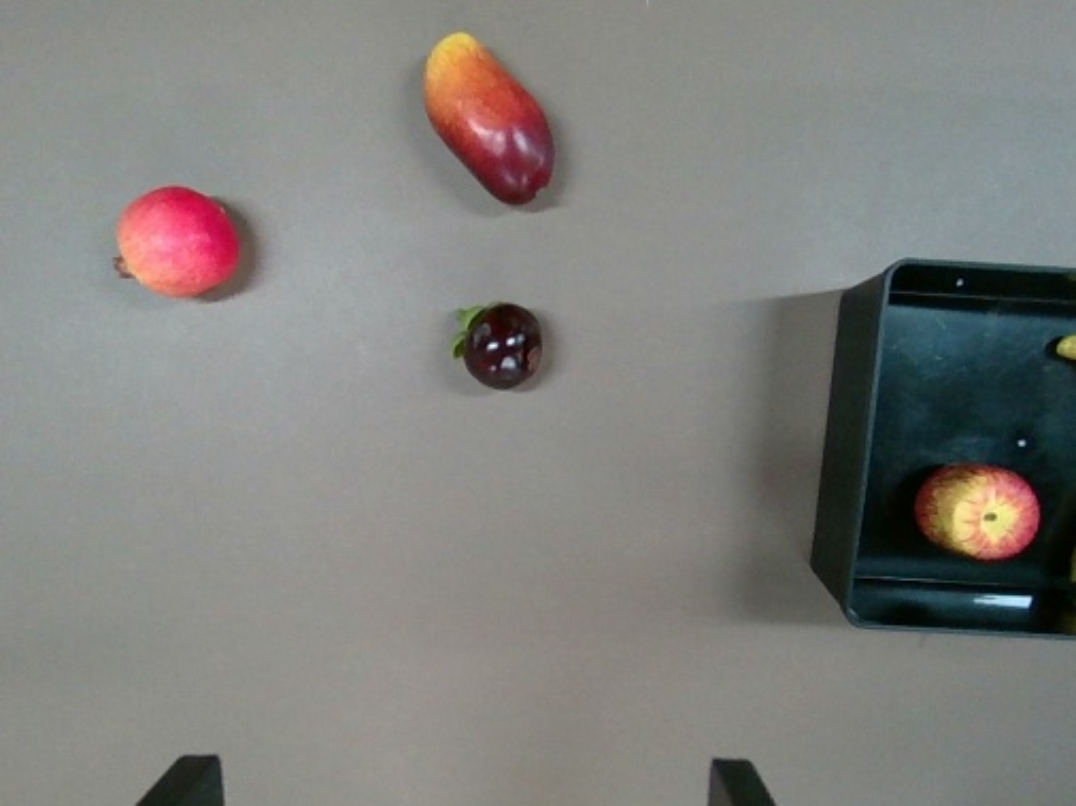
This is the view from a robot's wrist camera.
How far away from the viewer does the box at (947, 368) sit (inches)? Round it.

It's about 24 in away.

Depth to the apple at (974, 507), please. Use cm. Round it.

Around 57 cm.

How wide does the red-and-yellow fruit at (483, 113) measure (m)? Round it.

It's about 0.06 m across.

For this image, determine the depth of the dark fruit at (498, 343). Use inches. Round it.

Maybe 23 in.

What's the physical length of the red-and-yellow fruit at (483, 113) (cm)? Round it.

close to 12 cm

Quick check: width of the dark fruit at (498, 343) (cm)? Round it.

Something like 6 cm.

